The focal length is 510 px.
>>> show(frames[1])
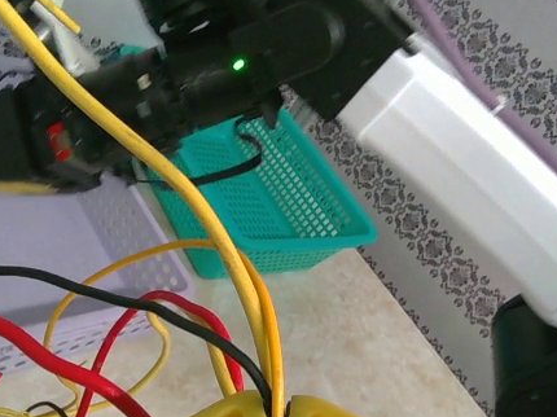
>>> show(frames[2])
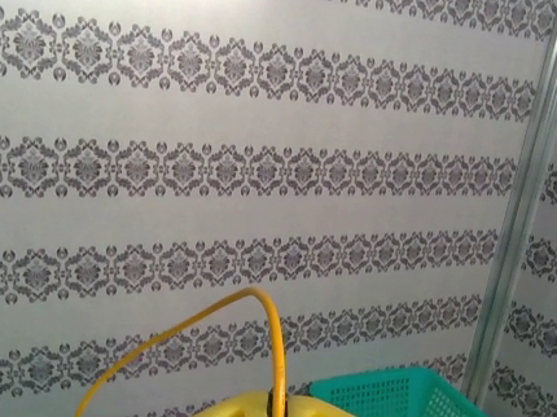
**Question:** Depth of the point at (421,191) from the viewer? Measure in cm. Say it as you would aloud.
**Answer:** eighty-six centimetres

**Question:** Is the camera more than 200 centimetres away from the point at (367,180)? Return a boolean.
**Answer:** false

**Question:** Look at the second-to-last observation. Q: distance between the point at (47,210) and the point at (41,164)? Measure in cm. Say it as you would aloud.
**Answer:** twenty-seven centimetres

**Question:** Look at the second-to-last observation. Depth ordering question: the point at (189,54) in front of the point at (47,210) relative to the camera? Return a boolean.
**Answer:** true

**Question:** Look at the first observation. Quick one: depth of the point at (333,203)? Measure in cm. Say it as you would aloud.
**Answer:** seventy-two centimetres

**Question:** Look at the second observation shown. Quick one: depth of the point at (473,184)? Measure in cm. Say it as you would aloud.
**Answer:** ninety centimetres

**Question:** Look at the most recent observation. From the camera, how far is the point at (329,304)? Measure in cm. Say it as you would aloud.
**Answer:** eighty-four centimetres

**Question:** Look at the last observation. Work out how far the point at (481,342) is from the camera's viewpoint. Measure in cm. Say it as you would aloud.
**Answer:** one hundred two centimetres

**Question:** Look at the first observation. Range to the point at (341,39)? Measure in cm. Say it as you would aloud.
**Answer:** twenty-five centimetres

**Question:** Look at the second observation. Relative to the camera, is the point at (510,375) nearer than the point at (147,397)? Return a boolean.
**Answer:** false

